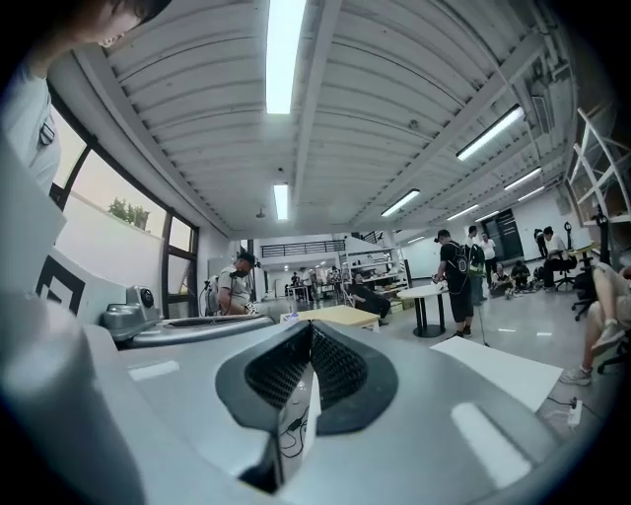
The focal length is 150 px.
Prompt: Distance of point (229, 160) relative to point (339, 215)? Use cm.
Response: Estimated: 277.6 centimetres.

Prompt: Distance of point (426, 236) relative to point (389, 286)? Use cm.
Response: Estimated: 184.0 centimetres.

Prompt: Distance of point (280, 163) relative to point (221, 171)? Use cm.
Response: Estimated: 80.9 centimetres.

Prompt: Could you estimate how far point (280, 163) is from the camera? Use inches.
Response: I'd say 69.7 inches.

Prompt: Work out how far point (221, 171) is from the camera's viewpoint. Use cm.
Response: Close to 166.8 centimetres.

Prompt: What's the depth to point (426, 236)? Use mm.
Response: I'd say 3697 millimetres.

